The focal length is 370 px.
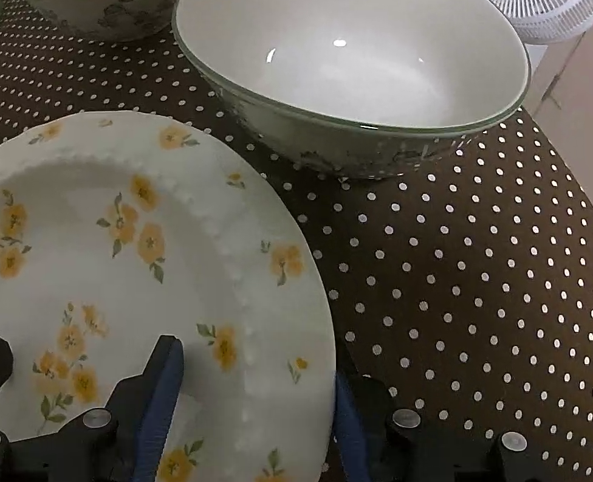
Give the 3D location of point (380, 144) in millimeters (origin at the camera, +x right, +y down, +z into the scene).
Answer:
(21, -24, 90)

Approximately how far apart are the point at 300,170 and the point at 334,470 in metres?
0.121

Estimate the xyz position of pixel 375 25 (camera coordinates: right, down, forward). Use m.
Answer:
(0.039, -0.099, 0.150)

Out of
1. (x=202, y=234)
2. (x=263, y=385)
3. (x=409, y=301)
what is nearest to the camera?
(x=263, y=385)

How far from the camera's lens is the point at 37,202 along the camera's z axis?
13.0cm

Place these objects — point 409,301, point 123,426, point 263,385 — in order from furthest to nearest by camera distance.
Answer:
point 409,301, point 263,385, point 123,426

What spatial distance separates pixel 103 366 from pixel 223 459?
0.199 feet

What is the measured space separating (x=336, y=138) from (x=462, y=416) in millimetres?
111

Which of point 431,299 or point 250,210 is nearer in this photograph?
point 250,210

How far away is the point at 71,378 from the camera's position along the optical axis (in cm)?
11.5

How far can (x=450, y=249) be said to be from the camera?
0.490 ft

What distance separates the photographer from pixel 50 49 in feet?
0.676

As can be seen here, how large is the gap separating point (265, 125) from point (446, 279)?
9.5 centimetres

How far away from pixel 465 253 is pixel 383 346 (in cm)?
5.4

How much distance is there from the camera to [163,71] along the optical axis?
189mm

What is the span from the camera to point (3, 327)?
12.0 centimetres

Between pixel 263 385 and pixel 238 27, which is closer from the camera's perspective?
pixel 263 385

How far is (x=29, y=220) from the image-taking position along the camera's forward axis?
13.1 centimetres

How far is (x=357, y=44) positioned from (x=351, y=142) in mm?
95

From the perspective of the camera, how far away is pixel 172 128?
0.427 ft

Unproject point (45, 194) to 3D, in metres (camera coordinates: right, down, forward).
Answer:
(-0.103, -0.020, 0.130)

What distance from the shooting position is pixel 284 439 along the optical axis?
88 millimetres

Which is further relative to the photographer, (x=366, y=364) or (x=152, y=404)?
(x=366, y=364)
